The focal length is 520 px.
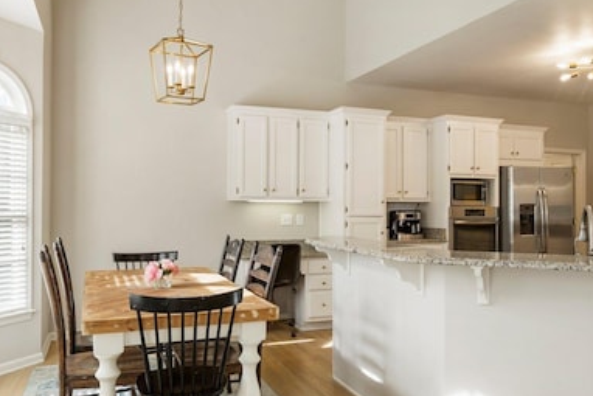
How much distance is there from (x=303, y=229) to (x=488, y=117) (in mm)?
2961

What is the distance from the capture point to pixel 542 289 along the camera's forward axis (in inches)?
99.1

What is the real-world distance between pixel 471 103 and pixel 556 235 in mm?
1975

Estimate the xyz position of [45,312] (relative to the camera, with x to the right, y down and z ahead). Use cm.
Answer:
(-227, 104, 474)

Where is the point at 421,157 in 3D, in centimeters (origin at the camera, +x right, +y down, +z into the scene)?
(147, -47, 605)

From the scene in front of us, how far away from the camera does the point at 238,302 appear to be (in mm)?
2415

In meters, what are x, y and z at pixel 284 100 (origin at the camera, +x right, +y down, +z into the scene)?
(-0.13, -1.10, 5.83)

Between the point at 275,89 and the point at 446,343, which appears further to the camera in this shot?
the point at 275,89

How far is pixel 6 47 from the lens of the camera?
416 centimetres

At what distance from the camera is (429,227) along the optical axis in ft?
20.0

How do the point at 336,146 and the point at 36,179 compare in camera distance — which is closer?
the point at 36,179

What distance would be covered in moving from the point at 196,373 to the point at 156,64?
366cm

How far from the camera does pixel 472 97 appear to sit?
21.9 feet

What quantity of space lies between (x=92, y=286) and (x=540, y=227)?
490 centimetres

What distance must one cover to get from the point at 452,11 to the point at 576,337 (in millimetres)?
2838

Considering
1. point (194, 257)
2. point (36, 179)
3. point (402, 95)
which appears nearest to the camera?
point (36, 179)

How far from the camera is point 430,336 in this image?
9.18ft

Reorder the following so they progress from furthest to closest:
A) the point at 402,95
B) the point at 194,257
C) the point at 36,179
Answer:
the point at 402,95
the point at 194,257
the point at 36,179

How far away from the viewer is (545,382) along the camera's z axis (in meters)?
2.51

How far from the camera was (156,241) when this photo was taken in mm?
5286

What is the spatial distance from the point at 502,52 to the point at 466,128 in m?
1.30

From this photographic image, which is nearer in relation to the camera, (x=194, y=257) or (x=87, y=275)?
(x=87, y=275)

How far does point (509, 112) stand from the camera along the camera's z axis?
6.86 m
